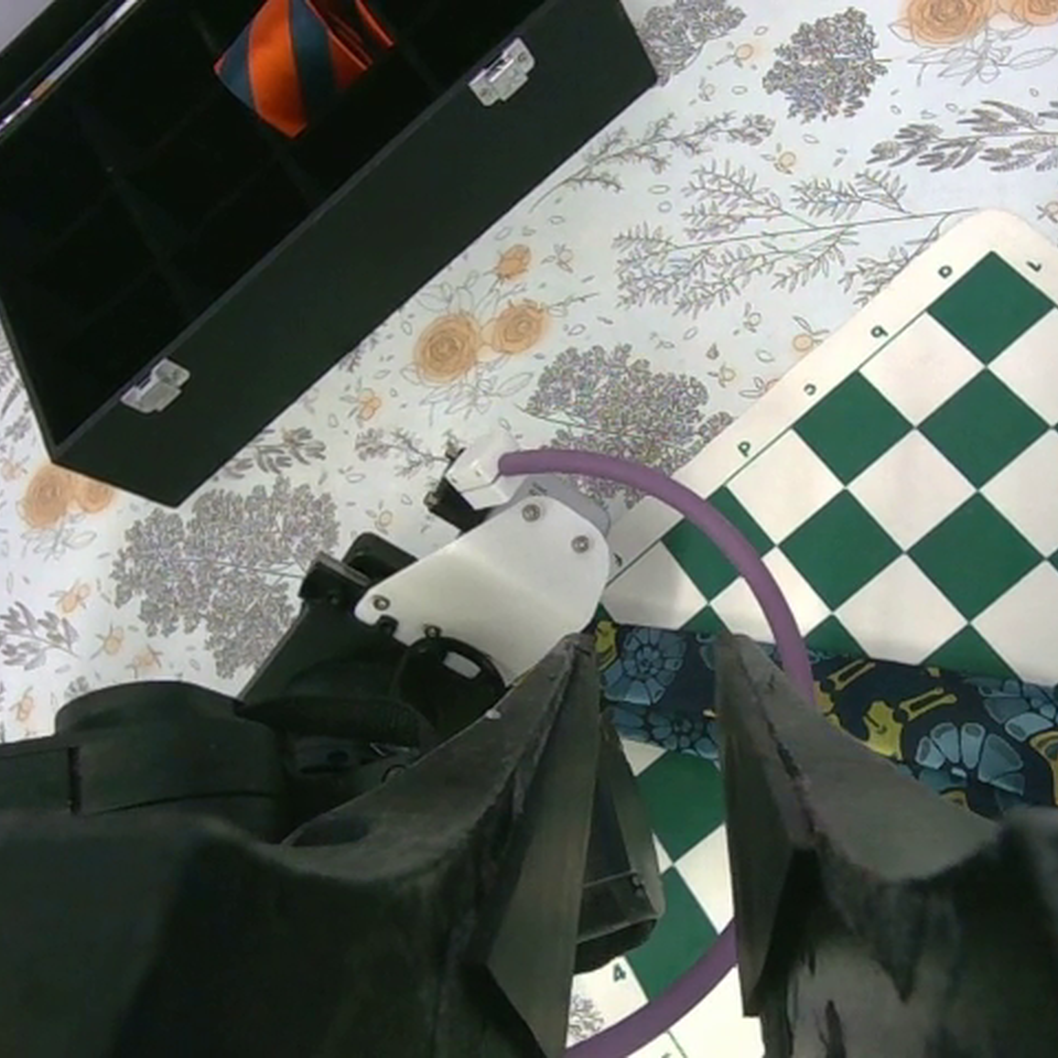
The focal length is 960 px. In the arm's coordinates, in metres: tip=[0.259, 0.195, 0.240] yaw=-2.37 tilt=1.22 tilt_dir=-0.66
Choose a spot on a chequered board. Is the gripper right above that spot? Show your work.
Chequered board: at (1030, 508)
Spot straight below the gripper: (886, 768)
Gap right in the picture ≈ 0.062 m
Gap up in the picture ≈ 0.095 m
Picture right, in the arm's axes = (cos(yaw), sin(yaw)) = (cos(-2.37), sin(-2.37)) = (-0.717, -0.697)
Picture up, in the arm's axes = (-sin(yaw), cos(yaw)) = (0.697, -0.717)
Move = gap right * picture right + gap up * picture up = 0.062 * (-0.717, -0.697) + 0.095 * (0.697, -0.717) = (0.022, -0.111) m
Target = tip + move = (0.259, 0.195) + (0.022, -0.111) = (0.281, 0.084) m
Length of the move = sqrt(0.022^2 + (-0.111)^2) = 0.113 m
Lined up (within 0.02 m)? 0.113 >= 0.02, so no
